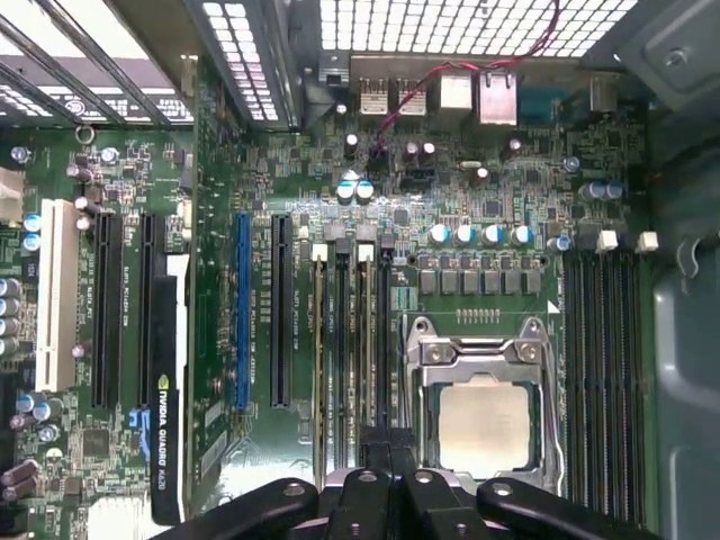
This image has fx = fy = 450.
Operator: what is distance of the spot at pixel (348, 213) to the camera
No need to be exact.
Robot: roughly 9 in
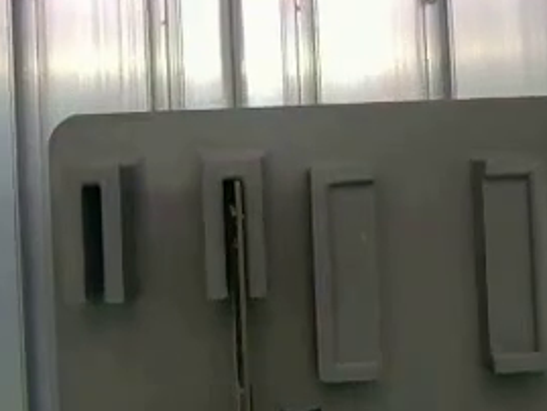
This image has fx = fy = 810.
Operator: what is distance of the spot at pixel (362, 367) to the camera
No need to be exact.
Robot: roughly 9 in
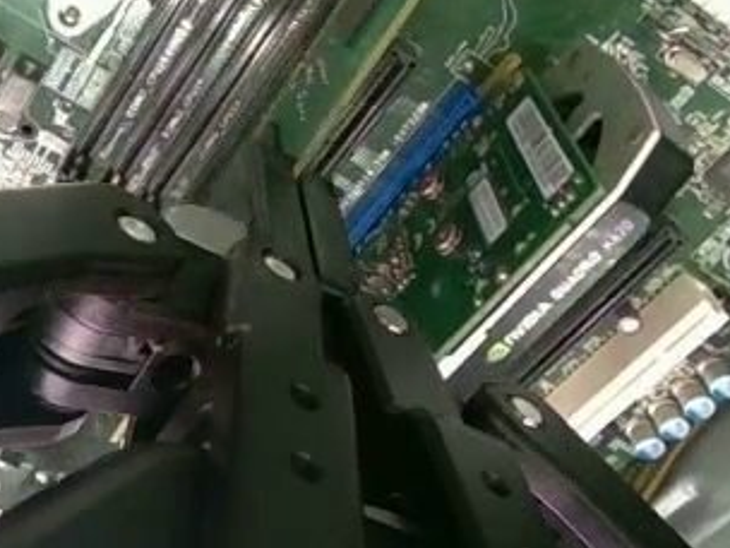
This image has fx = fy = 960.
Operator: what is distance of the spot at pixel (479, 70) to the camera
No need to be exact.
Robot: roughly 9 in
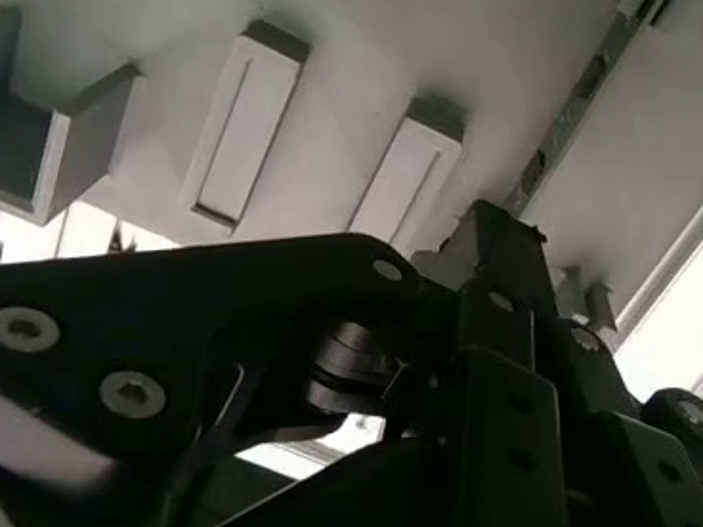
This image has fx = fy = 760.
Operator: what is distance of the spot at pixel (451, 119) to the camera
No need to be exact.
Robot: roughly 8 in
